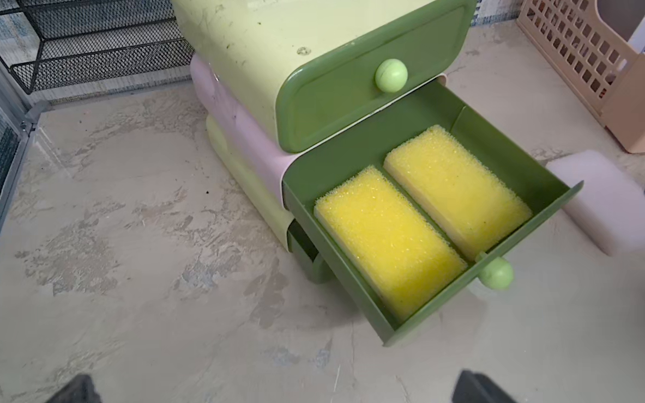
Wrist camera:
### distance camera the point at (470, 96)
About 56.8 centimeters

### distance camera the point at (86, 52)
About 54.0 centimeters

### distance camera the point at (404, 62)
About 28.9 centimeters

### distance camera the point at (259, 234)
About 42.7 centimeters

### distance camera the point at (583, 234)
About 43.3 centimeters

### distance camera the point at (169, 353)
About 34.7 centimeters

